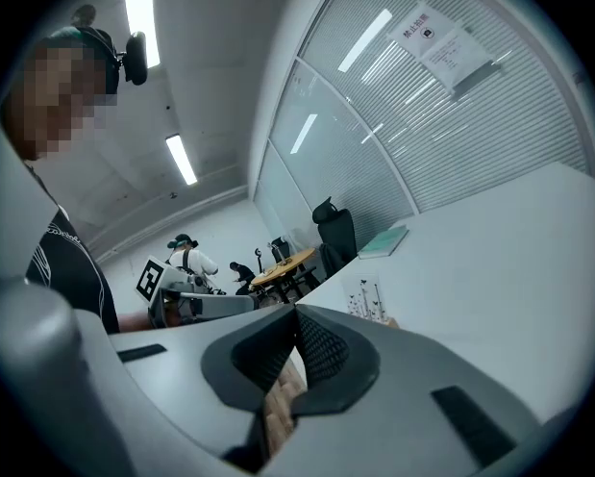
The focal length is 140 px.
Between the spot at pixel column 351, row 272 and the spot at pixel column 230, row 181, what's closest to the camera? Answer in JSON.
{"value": "spot at pixel column 351, row 272"}
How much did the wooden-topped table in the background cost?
The photo can't show what the table cost, so I can't tell.
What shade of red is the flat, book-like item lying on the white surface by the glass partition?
Green
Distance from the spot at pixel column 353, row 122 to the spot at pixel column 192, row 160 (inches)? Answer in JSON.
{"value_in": 130.9}
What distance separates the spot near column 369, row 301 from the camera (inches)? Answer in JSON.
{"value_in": 8.5}
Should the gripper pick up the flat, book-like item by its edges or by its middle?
Edges
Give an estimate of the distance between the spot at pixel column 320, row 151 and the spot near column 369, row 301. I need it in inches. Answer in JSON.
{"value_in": 53.6}
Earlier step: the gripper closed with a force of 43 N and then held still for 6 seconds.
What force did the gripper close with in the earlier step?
The gripper closed with a force of 43 N.
